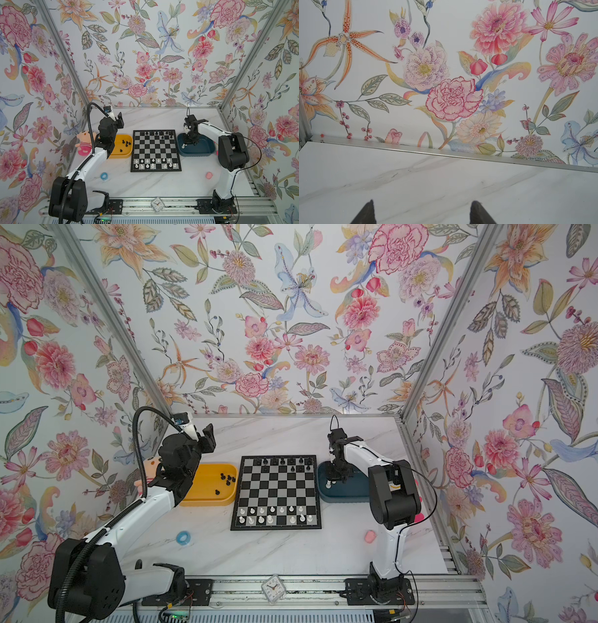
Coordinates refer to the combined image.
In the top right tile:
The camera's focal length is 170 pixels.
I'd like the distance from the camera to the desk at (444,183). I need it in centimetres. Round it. 43 cm.
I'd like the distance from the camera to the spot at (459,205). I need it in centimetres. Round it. 39 cm.
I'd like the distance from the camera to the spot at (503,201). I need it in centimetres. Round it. 44 cm.
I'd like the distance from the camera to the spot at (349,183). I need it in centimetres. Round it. 36 cm.
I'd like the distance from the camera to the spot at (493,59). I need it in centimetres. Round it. 44 cm.
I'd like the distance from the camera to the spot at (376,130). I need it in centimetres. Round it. 50 cm.
